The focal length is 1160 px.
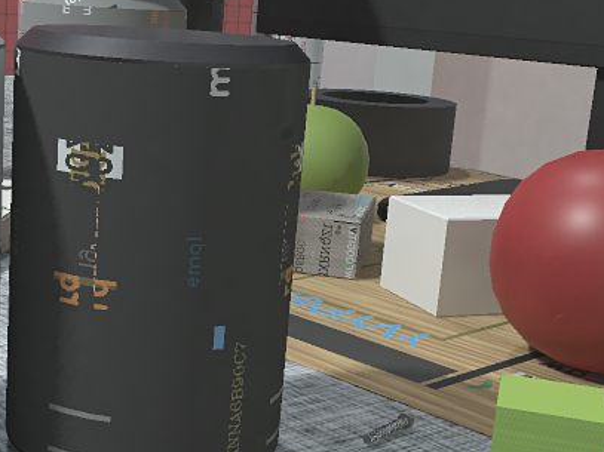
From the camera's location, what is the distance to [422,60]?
2.917m

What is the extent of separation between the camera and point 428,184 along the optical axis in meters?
0.780

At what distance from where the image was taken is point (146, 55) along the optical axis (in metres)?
0.255

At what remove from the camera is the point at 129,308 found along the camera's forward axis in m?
0.266

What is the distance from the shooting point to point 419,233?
18.54 inches
